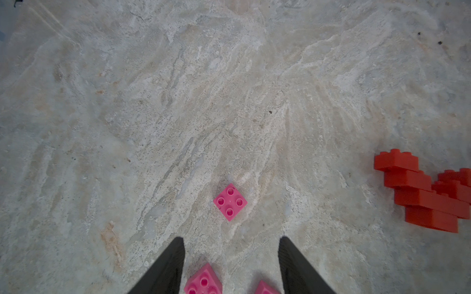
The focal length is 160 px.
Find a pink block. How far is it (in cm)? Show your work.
Pixel: (229, 201)
Endpoints: (220, 210), (240, 194)
Size in the image = √((240 - 220)² + (210 - 194)²) = 26 px
True size ≈ 3.1 cm
Depth = focal length × true size / size in the image = 160 × 3.1 / 26 = 19.1 cm
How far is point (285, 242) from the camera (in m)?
0.087
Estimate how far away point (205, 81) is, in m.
0.259
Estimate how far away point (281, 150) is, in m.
0.241
